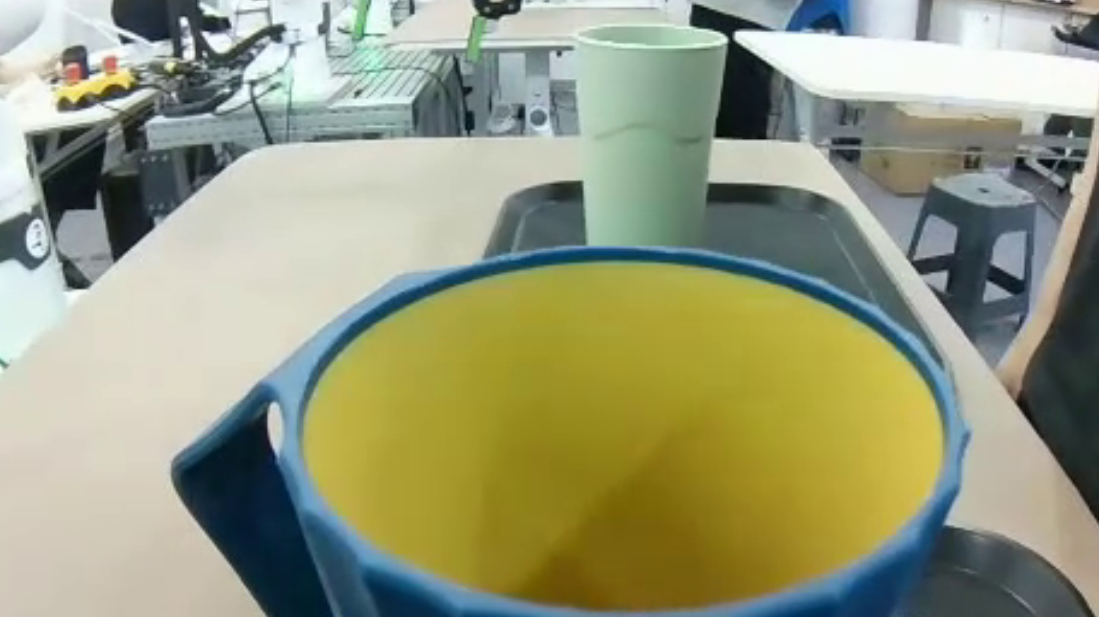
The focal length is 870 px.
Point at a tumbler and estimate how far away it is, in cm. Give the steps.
Location: (651, 131)
Opposite edges: (579, 134), (712, 134)
Apparent size = 712 - 579 = 133 px
Real size: about 7.5 cm
Distance from the camera = focal length * real size / apparent size = 870 * 7.5 / 133 = 49.1 cm
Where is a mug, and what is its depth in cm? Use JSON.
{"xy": [627, 541], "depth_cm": 14.1}
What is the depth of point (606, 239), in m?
0.52
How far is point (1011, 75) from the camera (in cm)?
139.8
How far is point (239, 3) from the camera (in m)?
2.18
